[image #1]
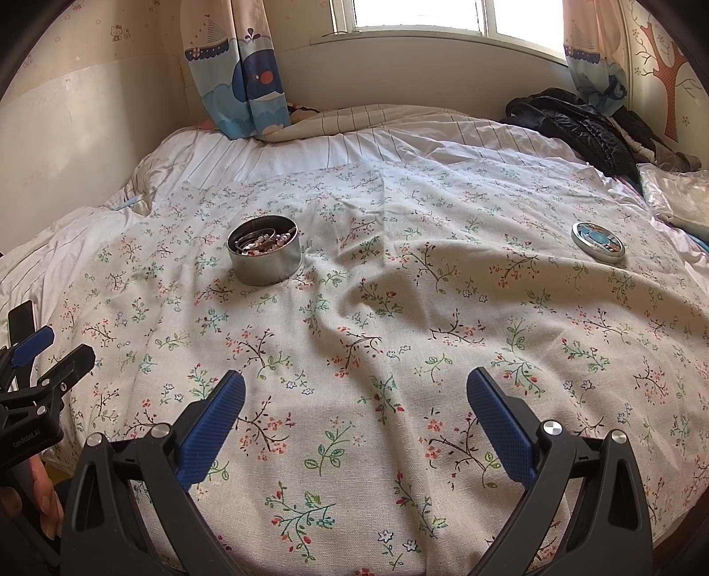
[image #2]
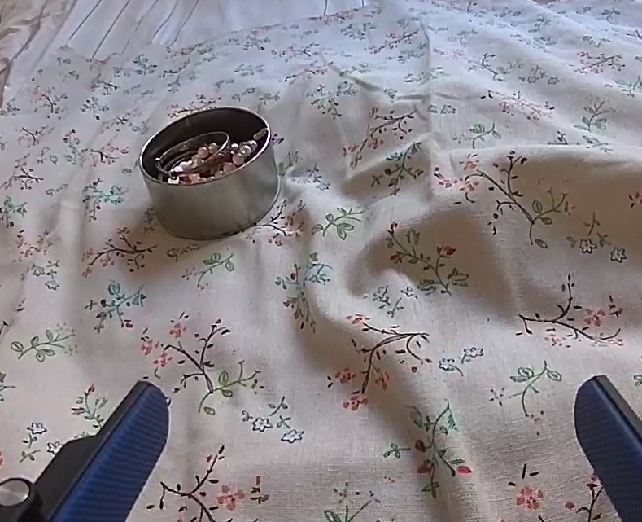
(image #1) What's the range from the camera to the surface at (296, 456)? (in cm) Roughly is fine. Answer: 16 centimeters
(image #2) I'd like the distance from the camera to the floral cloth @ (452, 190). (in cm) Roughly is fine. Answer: 27 centimeters
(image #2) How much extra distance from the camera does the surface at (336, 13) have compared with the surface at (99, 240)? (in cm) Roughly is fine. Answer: 26 centimeters
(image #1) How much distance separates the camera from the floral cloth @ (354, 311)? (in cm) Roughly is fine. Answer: 27 centimeters
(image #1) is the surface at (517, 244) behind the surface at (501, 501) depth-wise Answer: yes
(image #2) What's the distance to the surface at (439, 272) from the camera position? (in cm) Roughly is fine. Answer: 26 centimeters
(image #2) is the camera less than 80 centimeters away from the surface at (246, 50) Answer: yes
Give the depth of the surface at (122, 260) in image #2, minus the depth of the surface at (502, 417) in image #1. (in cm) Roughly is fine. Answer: 26 centimeters
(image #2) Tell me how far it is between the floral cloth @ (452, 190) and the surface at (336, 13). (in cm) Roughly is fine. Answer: 44 centimeters
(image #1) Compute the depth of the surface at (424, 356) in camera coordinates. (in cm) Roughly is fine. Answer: 22 centimeters
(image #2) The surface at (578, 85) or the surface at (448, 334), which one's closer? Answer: the surface at (448, 334)
